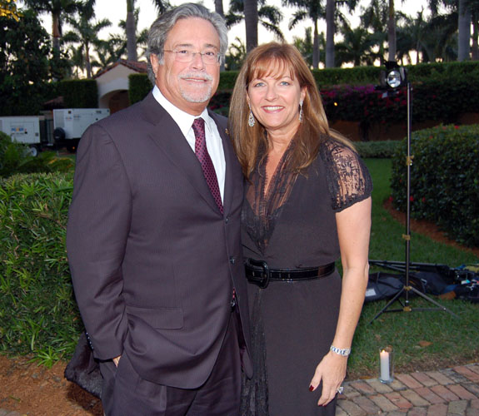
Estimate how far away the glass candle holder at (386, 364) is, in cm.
424.2
